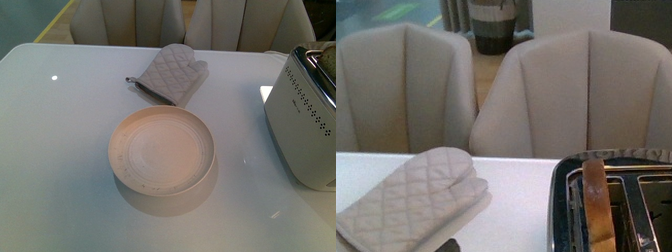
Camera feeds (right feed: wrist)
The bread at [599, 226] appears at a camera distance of 30.0 centimetres.
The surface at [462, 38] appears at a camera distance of 99.3 centimetres.
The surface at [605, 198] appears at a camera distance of 32.0 centimetres.
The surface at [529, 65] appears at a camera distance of 89.9 centimetres.
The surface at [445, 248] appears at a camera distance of 9.4 centimetres.
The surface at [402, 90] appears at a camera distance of 105.6 centimetres.
